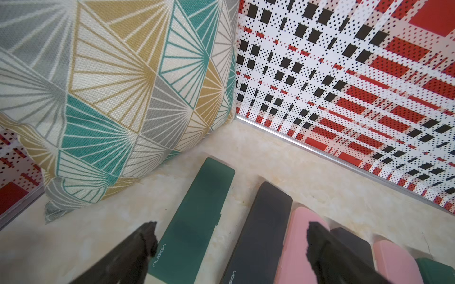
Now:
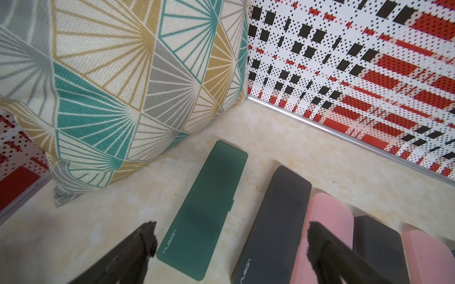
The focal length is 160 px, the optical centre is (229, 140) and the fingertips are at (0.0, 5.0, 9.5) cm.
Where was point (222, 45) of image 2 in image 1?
[212, 77]
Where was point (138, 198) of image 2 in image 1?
[129, 213]
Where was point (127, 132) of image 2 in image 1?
[125, 152]
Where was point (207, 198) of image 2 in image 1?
[196, 212]
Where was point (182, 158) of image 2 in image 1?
[173, 174]
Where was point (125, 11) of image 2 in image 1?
[133, 55]
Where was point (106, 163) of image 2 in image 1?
[101, 179]
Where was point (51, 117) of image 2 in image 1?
[56, 138]
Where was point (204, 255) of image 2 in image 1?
[192, 268]
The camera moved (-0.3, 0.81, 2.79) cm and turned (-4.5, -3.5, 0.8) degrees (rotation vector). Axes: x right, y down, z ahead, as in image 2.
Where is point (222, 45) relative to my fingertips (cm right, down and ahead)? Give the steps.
Match in image 1: (212, 77)
Lens distortion: small, but non-square pixels can throw off triangulation
Estimated depth ≈ 21.1 cm
Right of the camera ≈ -1.0 cm
Down from the camera ≈ -11.7 cm
From the fingertips = (right, down, depth) − fingertips = (-1.0, -11.7, 21.1) − (0.0, 5.0, 9.5) = (-1.0, -16.7, 11.6) cm
Would the fingertips close on that exact spot? no
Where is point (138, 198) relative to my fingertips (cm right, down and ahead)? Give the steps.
Match in image 1: (129, 213)
Lens distortion: small
With the camera's turn undone = (129, 213) rotated by (4.5, 3.5, -0.8) degrees = (146, 197)
Parallax in x = 146 − 138 = 8 px, too small to triangulate
Estimated depth ≈ 25.4 cm
Right of the camera ≈ -14.5 cm
Down from the camera ≈ 8.7 cm
From the fingertips = (right, down, depth) − fingertips = (-14.5, 8.7, 25.4) − (0.0, 5.0, 9.5) = (-14.5, 3.7, 15.9) cm
Would the fingertips close on that exact spot? no
